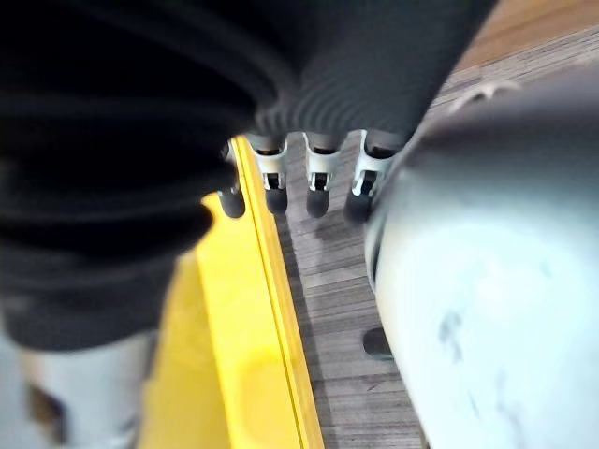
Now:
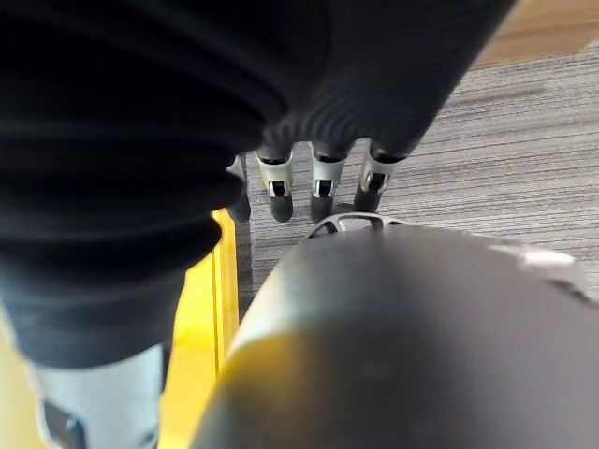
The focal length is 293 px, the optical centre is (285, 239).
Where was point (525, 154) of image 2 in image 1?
hidden
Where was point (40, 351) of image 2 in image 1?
on the gripper
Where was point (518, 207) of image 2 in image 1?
hidden
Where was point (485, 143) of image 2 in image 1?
hidden
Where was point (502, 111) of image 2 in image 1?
hidden
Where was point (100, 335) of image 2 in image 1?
on the gripper
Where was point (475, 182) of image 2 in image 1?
hidden
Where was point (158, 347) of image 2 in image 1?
on the gripper
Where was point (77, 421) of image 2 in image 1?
on the gripper
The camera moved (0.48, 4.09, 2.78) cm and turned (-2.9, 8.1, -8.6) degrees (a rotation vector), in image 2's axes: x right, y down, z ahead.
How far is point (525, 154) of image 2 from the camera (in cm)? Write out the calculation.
Same point in image 1: hidden, so can't triangulate
Estimated depth ≈ 57.3 cm
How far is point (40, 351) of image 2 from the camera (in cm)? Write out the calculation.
Same point in image 1: it moves with the camera, so can't triangulate
Estimated depth ≈ 6.0 cm
